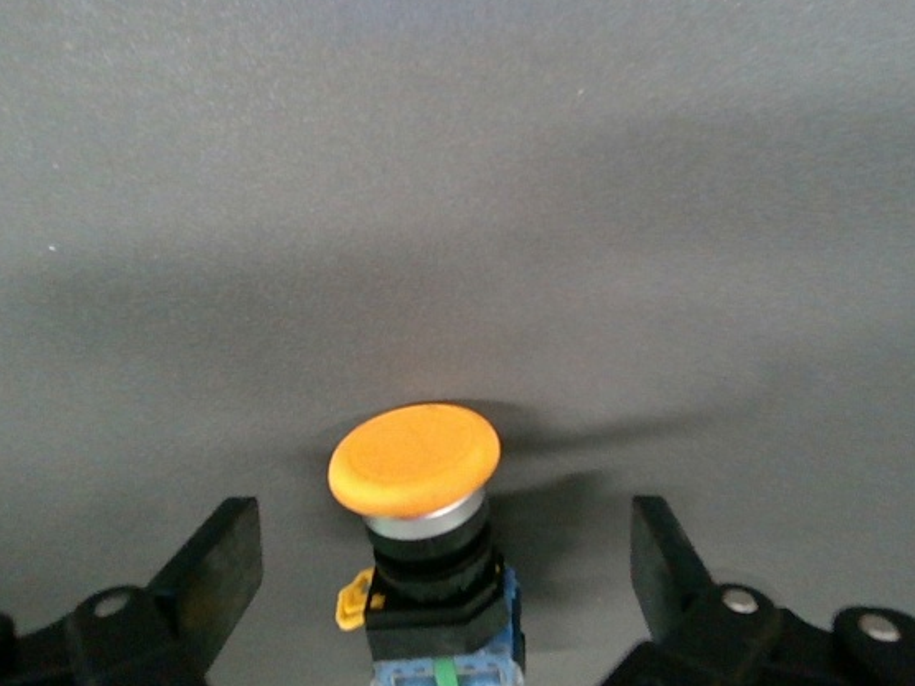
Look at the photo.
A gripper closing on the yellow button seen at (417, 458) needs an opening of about forty millimetres.
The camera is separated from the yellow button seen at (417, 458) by one hundred forty-six millimetres.
